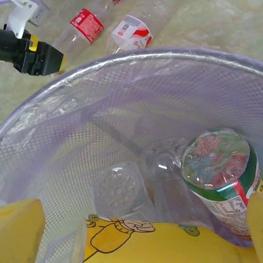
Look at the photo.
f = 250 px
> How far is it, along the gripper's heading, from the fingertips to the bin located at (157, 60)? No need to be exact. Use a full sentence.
The along-axis distance from the fingertips to the bin located at (157, 60) works out to 8 cm.
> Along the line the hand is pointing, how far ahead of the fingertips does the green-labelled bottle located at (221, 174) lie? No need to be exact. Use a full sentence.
The axial distance from the jaws to the green-labelled bottle located at (221, 174) is 8 cm.
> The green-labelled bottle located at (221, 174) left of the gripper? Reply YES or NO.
NO.
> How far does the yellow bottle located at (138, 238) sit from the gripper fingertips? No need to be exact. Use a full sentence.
The straight-line distance between the gripper tips and the yellow bottle located at (138, 238) is 11 cm.
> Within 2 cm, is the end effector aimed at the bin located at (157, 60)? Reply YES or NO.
NO.
